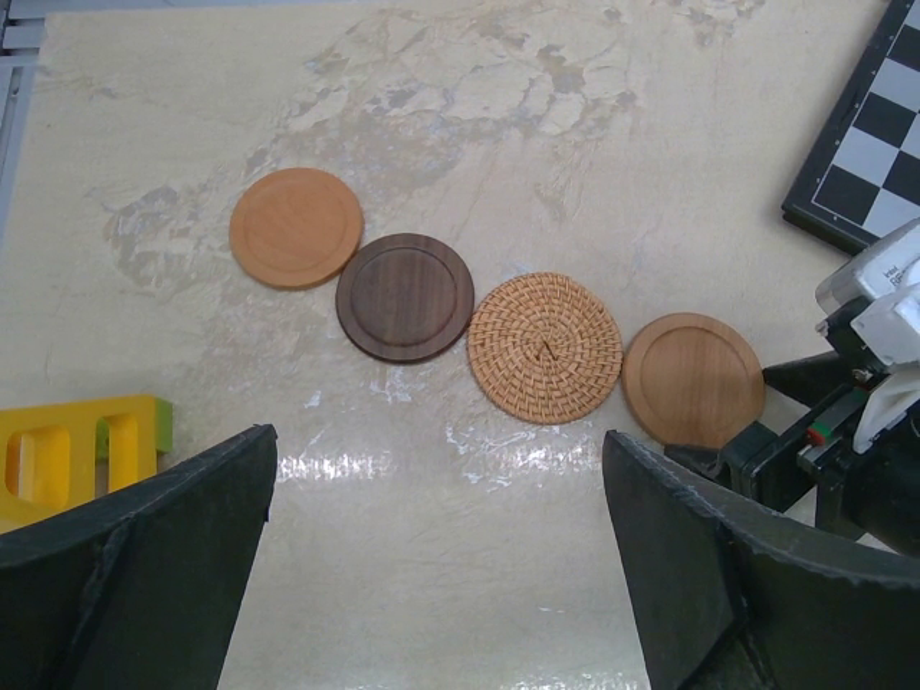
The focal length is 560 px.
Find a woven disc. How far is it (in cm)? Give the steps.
Position in the image: (544, 345)
Edges: (489, 295), (598, 403)
Size in pixels = √((598 − 489)² + (403 − 295)²) = 153 px
Actual size ≈ 9.7 cm
Depth = focal length × actual size ÷ size in pixels = 560 × 9.7 ÷ 153 = 35.5 cm
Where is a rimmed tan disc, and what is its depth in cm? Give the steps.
Position in the image: (295, 222)
Edges: (230, 228), (362, 228)
Size in pixels = 362 − 230 = 132 px
Actual size ≈ 8.9 cm
Depth = focal length × actual size ÷ size in pixels = 560 × 8.9 ÷ 132 = 37.8 cm
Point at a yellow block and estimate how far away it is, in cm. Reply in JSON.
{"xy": [49, 439], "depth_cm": 24.5}
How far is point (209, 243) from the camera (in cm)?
38.0
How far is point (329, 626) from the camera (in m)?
0.314
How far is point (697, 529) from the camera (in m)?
0.090
